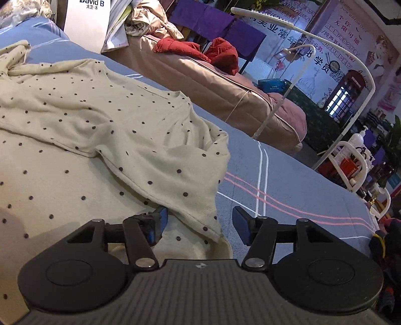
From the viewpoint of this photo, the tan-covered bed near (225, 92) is 93 centimeters away.
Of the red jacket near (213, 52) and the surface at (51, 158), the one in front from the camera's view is the surface at (51, 158).
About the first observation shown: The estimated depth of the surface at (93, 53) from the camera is 35 centimeters.
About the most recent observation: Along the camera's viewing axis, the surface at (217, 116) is 100 centimeters out.
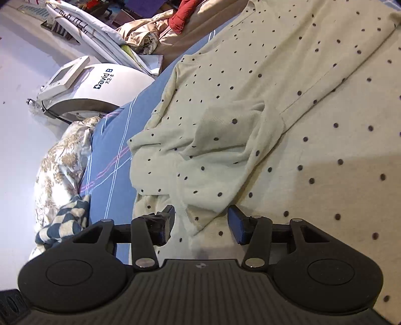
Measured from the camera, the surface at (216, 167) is 15 centimeters away.
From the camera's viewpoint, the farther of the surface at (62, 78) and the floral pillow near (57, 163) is the surface at (62, 78).
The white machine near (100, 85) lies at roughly 79 centimeters from the camera.
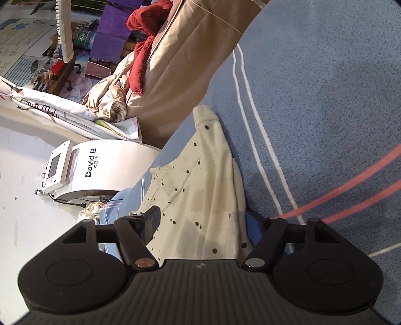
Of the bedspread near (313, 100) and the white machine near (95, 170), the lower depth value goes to the bedspread.
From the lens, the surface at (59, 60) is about 136 centimeters away.
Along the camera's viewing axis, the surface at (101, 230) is 8 centimeters out.
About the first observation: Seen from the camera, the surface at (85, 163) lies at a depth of 15 centimeters.
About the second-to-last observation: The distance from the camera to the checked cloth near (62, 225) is 37 centimeters.
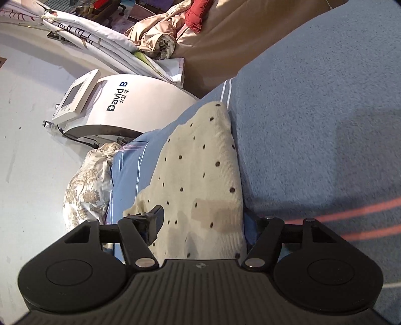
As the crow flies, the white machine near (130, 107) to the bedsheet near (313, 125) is 80 centimeters.
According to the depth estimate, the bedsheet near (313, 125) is 10 centimeters from the camera.
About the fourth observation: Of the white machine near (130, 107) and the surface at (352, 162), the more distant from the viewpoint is the white machine near (130, 107).
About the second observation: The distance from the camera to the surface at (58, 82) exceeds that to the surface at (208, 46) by 39 centimeters.
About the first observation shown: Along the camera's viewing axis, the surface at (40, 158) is 12 centimeters out.
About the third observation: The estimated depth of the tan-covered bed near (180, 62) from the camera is 79 centimeters.
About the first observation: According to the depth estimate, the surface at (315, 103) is 295 centimeters from the camera.
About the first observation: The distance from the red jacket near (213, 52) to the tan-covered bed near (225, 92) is 34 centimeters.
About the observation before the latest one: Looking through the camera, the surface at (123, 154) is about 103 centimeters away.
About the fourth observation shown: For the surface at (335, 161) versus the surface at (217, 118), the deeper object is the surface at (217, 118).
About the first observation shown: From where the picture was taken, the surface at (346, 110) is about 304 centimeters away.
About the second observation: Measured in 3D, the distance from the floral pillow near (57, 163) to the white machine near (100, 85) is 44 centimeters.
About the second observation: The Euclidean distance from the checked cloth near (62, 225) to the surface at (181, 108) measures 42 centimeters.
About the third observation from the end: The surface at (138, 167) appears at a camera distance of 26 centimeters.
